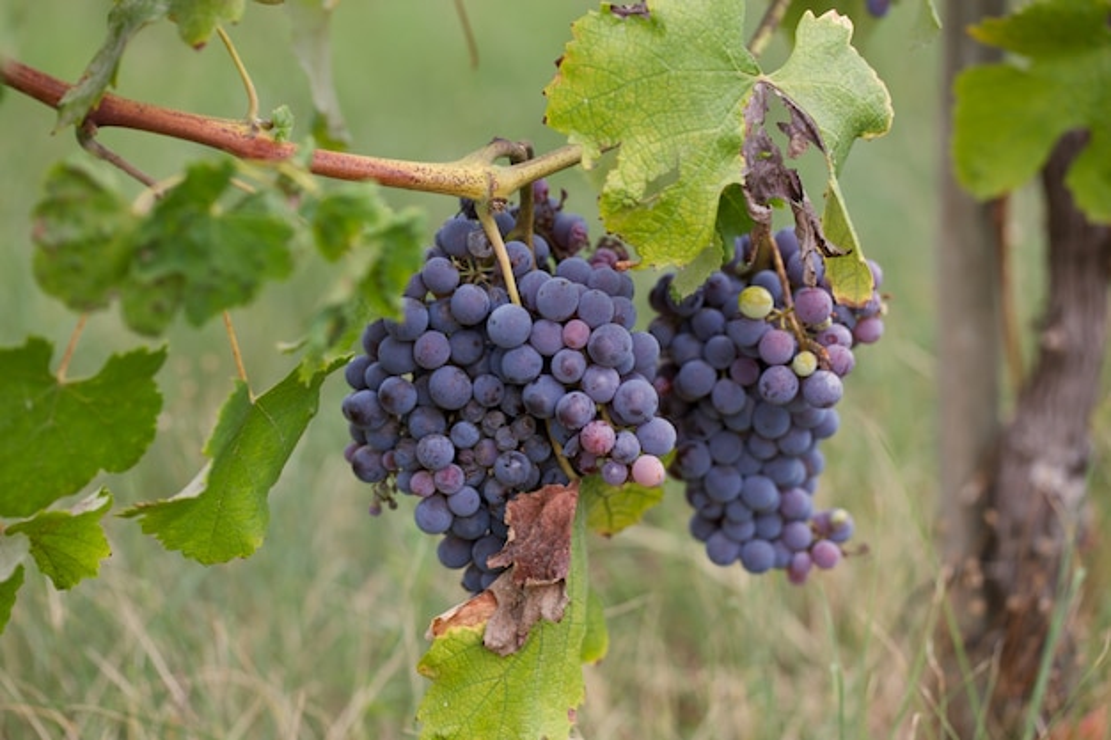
Operator: What would you say the width of the withered leaf at pixel x=781, y=176 is? Tell me briefly.
Robot: 0.029 meters or so.
Operator: I'd like to know the width of the bunch of purple grape at pixel x=503, y=382. Tell me briefly.
Robot: Looks like 0.115 meters.
Operator: Using depth, how far is the large green leaf at pixel x=236, y=474 from the grape stem at pixel x=497, y=247? Answer in a sentence.
Robot: It's about 0.119 meters.
Operator: Estimate the real-world distance between the withered leaf at pixel x=781, y=176 and the bunch of purple grape at pixel x=503, y=382. Tell me briefly.
Robot: Looks like 0.115 meters.
